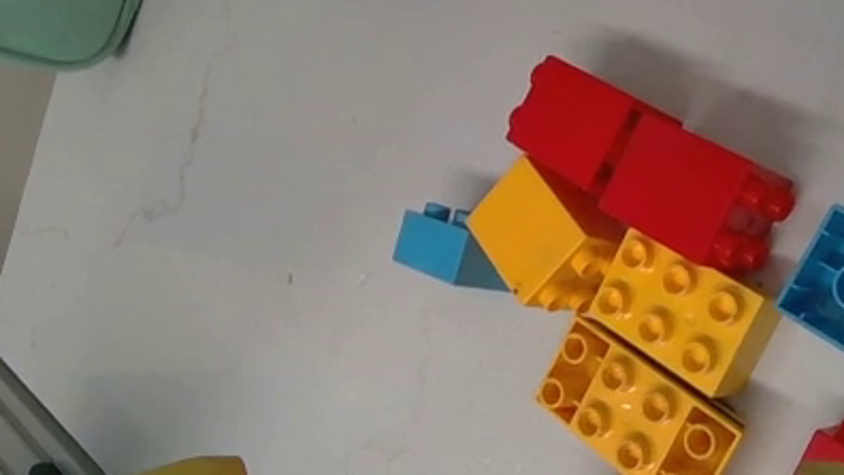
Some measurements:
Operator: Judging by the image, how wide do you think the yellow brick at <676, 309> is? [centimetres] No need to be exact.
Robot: about 3 cm
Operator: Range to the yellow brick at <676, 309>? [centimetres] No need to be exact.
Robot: about 24 cm
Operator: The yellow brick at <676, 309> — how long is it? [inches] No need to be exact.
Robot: about 2 in
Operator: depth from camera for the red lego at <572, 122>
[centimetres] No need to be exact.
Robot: about 26 cm
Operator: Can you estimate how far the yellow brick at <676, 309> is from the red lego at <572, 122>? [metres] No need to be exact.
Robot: about 0.07 m
